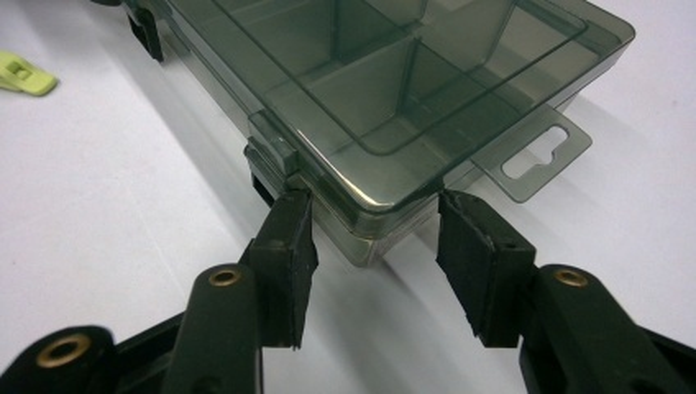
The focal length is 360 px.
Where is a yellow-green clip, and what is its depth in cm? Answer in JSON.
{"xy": [22, 74], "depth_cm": 16.0}
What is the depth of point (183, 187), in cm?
14.2
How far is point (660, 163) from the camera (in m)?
0.16
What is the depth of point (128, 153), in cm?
14.9
